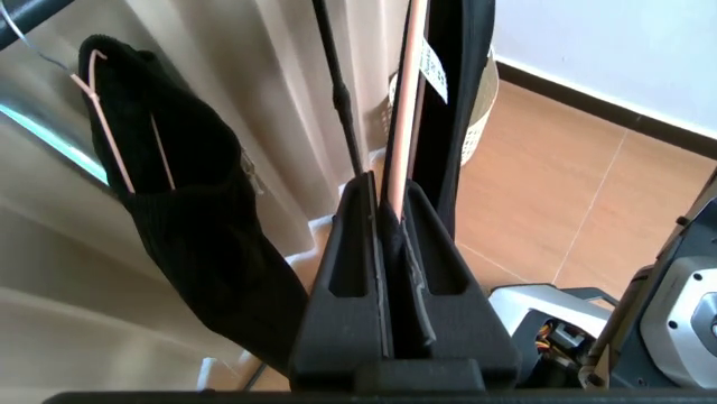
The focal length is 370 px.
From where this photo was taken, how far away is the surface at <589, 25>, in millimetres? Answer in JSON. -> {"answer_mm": 1295}
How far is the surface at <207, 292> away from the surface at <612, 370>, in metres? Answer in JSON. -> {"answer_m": 0.400}
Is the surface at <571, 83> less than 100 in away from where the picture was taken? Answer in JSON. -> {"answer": true}
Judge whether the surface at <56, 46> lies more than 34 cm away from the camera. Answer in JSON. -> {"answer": true}
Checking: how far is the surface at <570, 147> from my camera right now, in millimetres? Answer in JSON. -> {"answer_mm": 1517}
